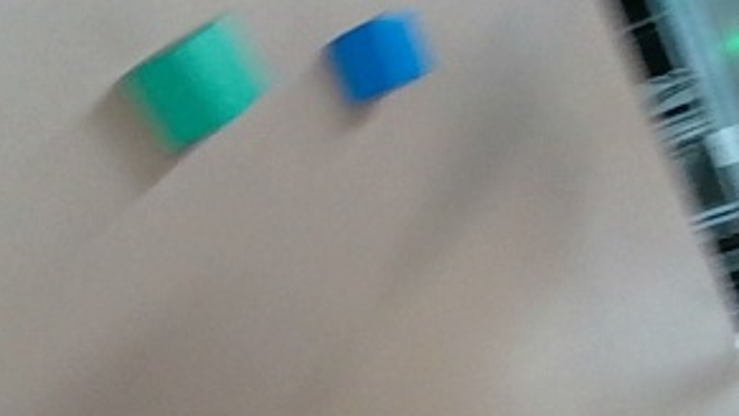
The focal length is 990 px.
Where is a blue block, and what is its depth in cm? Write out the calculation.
Location: (384, 54)
Edge pixels: (339, 74), (420, 37)
Apparent span = √((420 − 339)² + (74 − 37)²) = 89 px
True span ≈ 6.5 cm
Depth = focal length × true span ÷ apparent span = 990 × 6.5 ÷ 89 = 72.3 cm
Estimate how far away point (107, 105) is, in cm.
54.1
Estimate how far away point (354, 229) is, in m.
0.72
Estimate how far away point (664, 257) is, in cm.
137.9
